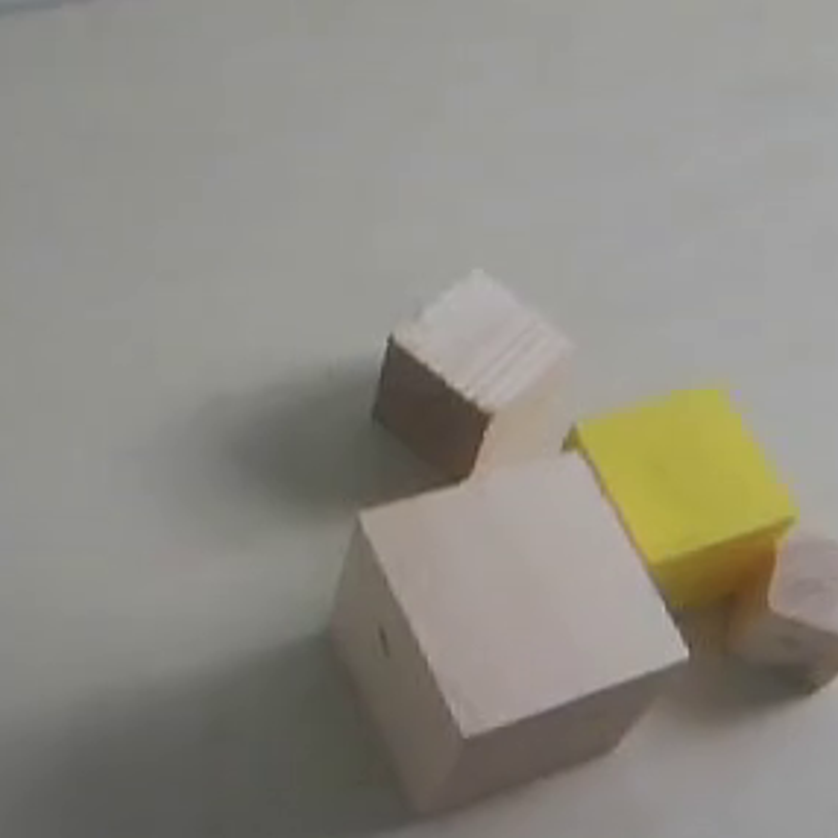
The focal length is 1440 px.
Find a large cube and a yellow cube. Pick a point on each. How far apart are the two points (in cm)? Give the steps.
Large cube: pixel (505, 634), depth ≈ 43.0 cm
Yellow cube: pixel (692, 487), depth ≈ 49.0 cm
Difference in the image plane ≈ 8.3 cm
Depth difference = 49.0 - 43.0 = 6.0 cm
Total distance = √(difference in the image plane² + depth difference²) = √(8.3² + 6.0²) = 10.2 cm
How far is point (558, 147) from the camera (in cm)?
63.8
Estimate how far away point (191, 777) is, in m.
0.48
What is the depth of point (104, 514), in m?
0.52
